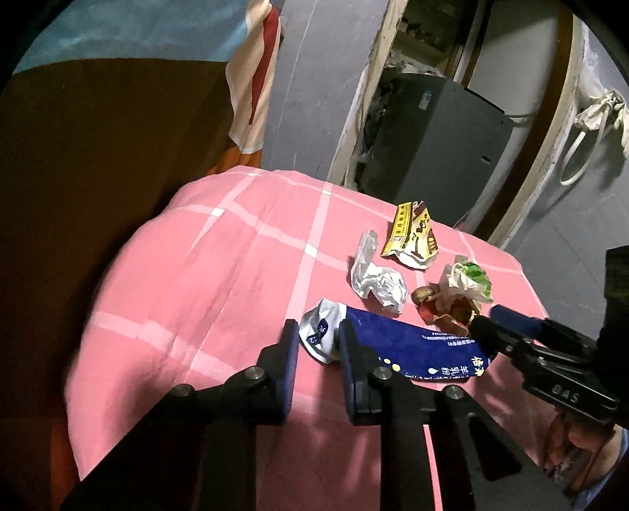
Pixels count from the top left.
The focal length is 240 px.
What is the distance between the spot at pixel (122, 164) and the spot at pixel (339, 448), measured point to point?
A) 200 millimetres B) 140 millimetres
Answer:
A) 200 millimetres
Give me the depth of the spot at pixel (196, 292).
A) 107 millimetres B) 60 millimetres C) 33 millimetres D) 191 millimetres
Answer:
A) 107 millimetres
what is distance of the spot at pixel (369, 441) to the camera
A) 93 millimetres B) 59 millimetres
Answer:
A) 93 millimetres
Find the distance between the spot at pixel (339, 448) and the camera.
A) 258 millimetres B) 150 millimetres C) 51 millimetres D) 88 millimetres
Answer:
D) 88 millimetres
